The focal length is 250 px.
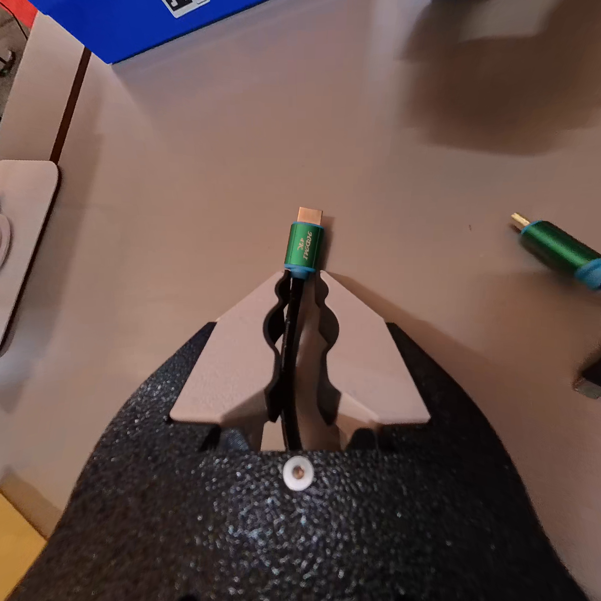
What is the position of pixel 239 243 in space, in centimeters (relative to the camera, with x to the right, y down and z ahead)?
(-4.3, -4.1, 18.0)

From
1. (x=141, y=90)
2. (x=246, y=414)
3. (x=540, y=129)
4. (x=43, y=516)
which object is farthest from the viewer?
(x=141, y=90)

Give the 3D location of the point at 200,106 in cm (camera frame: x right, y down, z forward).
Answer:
(-8.6, -16.6, 21.6)

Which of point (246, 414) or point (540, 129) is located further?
point (540, 129)

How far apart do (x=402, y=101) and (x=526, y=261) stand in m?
0.117

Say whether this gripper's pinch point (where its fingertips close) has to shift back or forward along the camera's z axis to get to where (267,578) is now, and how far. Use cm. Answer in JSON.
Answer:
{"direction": "back", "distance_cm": 11.5}

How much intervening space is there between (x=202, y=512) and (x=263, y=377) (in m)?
0.034

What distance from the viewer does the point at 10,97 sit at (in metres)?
0.356

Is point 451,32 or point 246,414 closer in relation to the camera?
point 246,414

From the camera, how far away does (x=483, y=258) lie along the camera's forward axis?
0.126 m

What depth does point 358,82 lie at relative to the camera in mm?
167

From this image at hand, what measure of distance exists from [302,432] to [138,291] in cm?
17.0

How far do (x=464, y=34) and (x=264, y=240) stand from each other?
168mm

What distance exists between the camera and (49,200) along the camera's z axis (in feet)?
0.884

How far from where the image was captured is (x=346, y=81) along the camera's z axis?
17.0 cm

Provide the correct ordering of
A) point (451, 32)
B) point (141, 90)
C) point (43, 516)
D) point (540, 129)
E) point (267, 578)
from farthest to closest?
1. point (141, 90)
2. point (43, 516)
3. point (451, 32)
4. point (540, 129)
5. point (267, 578)

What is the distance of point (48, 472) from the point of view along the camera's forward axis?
8.20 inches

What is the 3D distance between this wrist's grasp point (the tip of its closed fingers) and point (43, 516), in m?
0.282

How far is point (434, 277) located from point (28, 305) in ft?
1.219

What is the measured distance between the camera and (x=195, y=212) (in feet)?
0.653

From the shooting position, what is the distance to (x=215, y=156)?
0.661 feet

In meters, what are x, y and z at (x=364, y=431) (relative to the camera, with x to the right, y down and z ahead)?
(0.015, 0.031, 0.060)

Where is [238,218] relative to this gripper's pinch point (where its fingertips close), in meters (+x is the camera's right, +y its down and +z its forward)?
(-0.045, -0.045, 0.031)

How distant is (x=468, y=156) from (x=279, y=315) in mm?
133

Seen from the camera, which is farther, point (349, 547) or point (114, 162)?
point (114, 162)

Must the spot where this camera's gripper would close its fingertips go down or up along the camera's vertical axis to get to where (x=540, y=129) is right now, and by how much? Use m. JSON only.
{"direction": "up", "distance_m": 0.071}

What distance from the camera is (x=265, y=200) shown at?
17.8 centimetres
